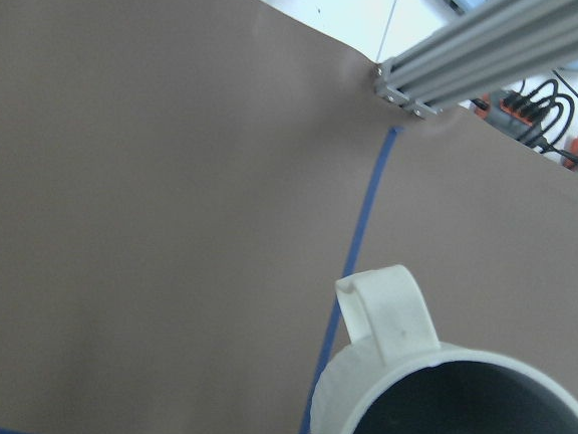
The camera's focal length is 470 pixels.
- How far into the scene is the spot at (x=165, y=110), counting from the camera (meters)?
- Approx. 0.39 meters
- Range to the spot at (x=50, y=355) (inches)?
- Approx. 14 inches
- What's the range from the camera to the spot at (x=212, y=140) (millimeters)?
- Approx. 405 millimeters
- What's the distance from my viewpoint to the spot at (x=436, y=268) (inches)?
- Approx. 19 inches
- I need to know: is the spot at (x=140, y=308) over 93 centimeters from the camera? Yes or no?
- No
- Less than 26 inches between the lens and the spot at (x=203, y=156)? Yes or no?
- Yes
